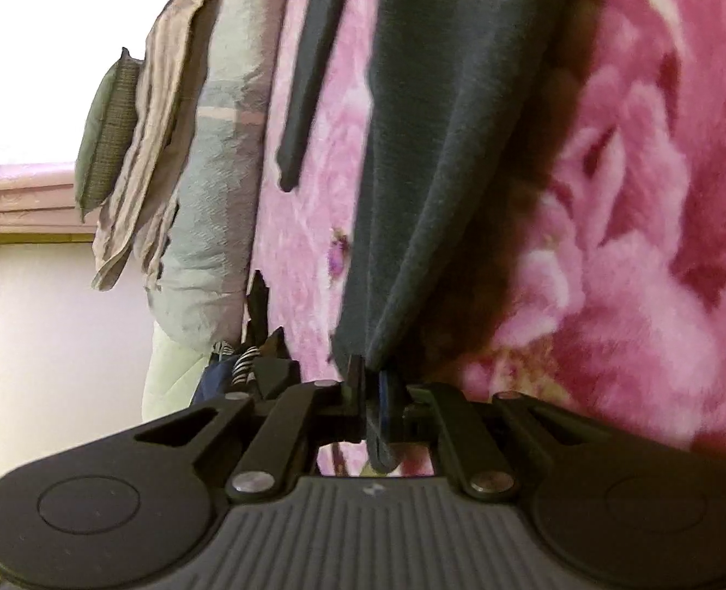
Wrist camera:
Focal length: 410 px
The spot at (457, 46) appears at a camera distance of 129 millimetres.
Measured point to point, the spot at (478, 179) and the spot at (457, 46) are 59 millimetres apart.
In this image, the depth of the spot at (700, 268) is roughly 69 millimetres.
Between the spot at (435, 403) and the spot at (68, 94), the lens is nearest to the spot at (435, 403).
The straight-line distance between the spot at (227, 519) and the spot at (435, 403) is 59 millimetres.
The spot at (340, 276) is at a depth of 296 millimetres.
